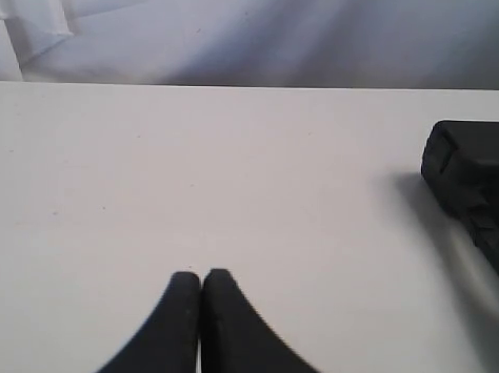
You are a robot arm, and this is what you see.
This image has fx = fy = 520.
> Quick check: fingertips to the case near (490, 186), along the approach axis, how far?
0.284 meters.
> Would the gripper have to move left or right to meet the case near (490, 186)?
Right.
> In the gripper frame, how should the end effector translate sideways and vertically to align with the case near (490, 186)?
0.228 meters right, then 0.069 meters down.
